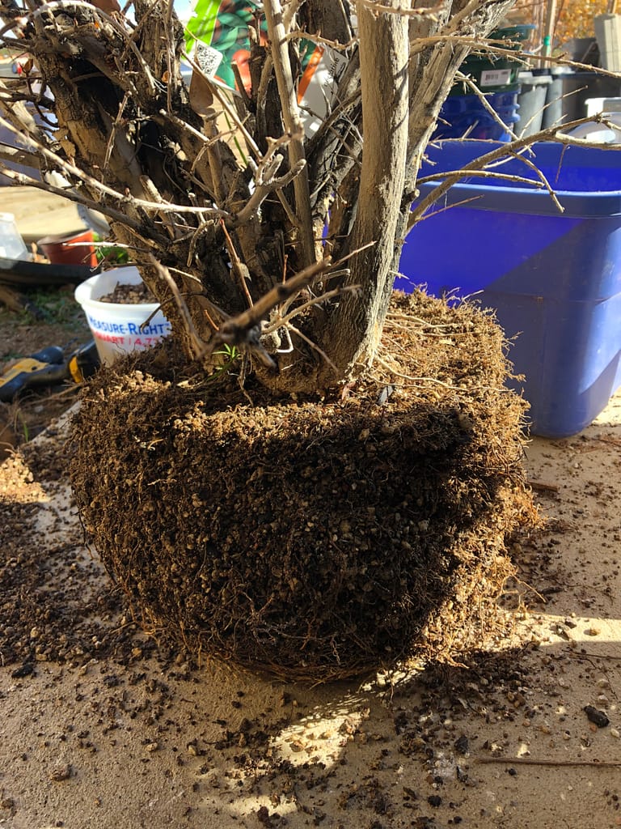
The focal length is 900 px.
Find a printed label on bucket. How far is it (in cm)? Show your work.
Pixel: (128, 333)
Edge pixels: (90, 329), (166, 336)
Size in pixels = √((166 − 90)² + (336 − 329)²) = 76 px
True size ≈ 11.3 cm
Distance = focal length × true size / size in pixels = 900 × 11.3 / 76 = 133.8 cm
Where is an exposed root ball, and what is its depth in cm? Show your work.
Pixel: (314, 499)
Edge pixels: (85, 523), (522, 480)
Size in pixels = √((522 − 85)² + (523 − 480)²) = 439 px
True size ≈ 42.0 cm
Distance = focal length × true size / size in pixels = 900 × 42.0 / 439 = 86.1 cm
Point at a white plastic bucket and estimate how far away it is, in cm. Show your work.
Pixel: (120, 316)
Edge pixels: (90, 277), (145, 348)
Size in pixels = √((145 − 90)² + (348 − 277)²) = 90 px
True size ≈ 13.3 cm
Distance = focal length × true size / size in pixels = 900 × 13.3 / 90 = 133.0 cm
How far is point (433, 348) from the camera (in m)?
0.964
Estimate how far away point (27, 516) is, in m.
1.190
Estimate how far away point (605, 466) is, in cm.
122.9
